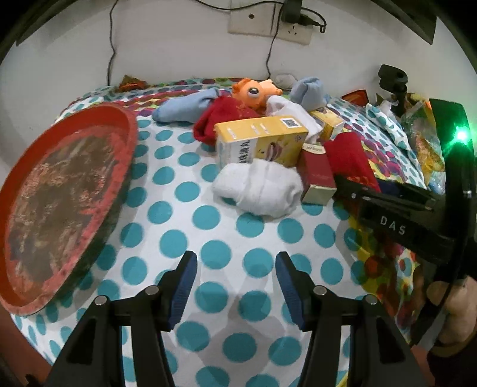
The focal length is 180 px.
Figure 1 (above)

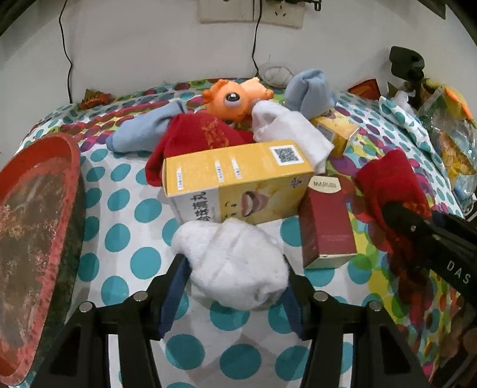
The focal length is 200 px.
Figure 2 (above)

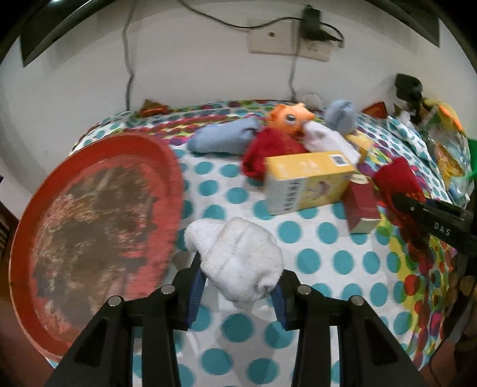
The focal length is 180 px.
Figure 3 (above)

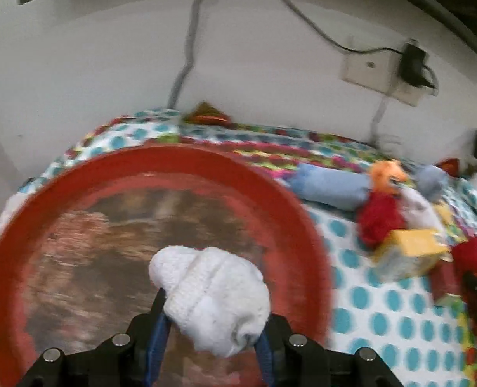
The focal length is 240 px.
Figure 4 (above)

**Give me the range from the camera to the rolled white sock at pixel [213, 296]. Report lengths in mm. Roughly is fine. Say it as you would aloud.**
ninety millimetres

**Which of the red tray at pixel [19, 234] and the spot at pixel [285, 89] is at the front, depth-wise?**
the red tray at pixel [19, 234]

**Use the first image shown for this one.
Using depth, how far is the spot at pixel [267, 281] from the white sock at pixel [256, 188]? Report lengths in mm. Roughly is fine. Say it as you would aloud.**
seventy-three millimetres

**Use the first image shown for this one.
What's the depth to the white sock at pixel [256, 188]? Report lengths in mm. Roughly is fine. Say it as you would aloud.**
one hundred thirty-eight millimetres

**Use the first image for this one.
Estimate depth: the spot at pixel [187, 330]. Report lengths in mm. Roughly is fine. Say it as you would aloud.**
one hundred seven millimetres

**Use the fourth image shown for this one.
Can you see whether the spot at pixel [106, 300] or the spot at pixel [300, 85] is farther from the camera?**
the spot at pixel [300, 85]

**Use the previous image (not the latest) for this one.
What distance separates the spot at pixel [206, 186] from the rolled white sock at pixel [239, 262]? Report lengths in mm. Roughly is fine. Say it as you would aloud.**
one hundred twenty-nine millimetres

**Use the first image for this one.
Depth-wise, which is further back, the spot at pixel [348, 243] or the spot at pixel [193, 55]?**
the spot at pixel [193, 55]

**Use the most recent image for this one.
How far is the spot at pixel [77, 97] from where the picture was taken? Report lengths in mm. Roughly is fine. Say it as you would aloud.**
three hundred eighty-two millimetres

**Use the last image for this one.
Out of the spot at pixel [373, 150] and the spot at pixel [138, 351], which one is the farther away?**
the spot at pixel [373, 150]

